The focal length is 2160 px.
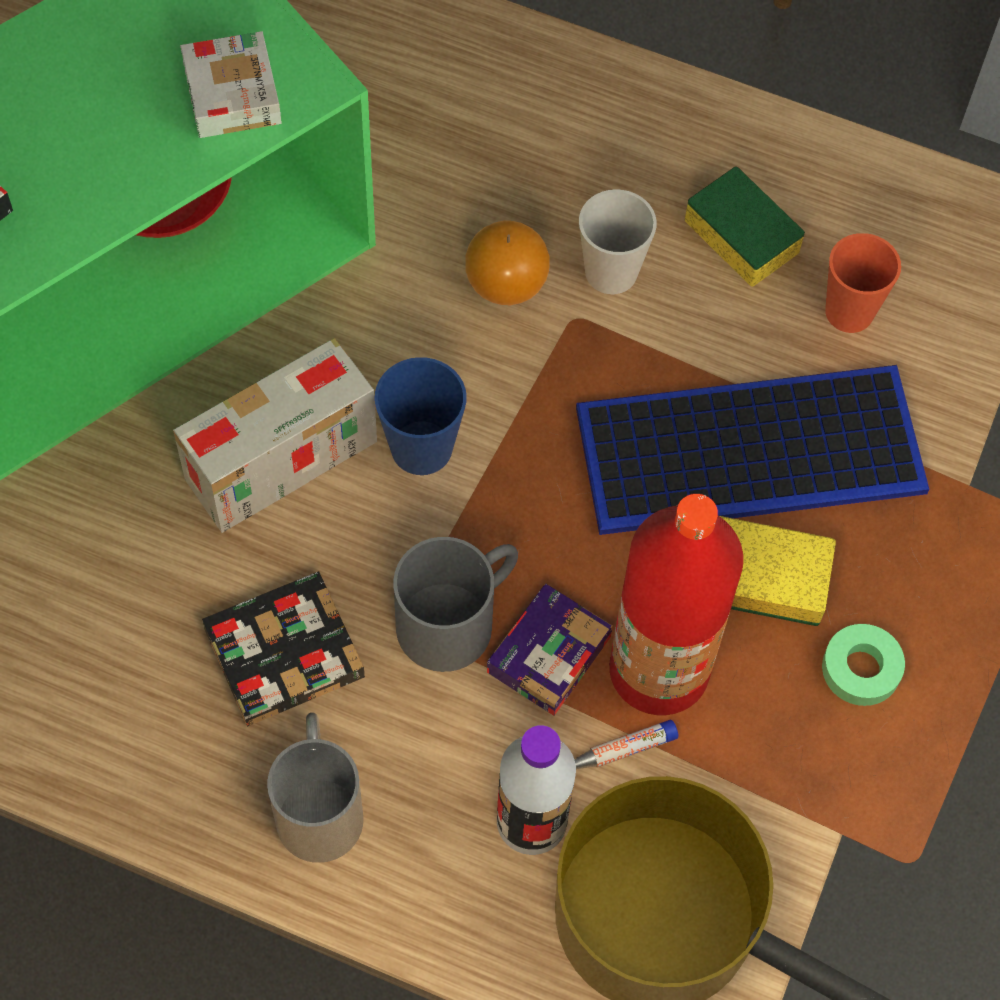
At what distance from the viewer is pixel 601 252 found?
1.96 metres

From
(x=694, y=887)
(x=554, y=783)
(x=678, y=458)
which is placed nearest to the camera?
(x=554, y=783)

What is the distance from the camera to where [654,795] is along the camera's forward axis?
176.2cm

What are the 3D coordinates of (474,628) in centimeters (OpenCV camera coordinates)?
(-2.1, 10.7, 180.4)

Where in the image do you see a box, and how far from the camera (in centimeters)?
[283,648], 184.8 centimeters

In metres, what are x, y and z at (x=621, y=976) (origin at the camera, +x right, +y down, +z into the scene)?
(0.093, 0.366, 1.661)

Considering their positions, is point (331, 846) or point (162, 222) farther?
point (162, 222)

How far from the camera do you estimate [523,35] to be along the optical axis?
217.2cm

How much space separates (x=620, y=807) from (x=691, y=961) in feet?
0.45

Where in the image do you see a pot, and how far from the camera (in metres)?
[673, 897], 1.781 metres

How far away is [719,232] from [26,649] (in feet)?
2.44

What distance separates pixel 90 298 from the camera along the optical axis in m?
2.02

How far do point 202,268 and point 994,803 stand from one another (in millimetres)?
1319

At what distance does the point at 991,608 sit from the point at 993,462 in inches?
43.92

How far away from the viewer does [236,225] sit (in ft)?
6.75

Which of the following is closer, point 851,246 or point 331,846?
point 331,846

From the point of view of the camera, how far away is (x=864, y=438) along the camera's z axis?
195.9 cm

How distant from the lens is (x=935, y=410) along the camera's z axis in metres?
1.99

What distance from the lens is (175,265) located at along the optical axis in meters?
2.04
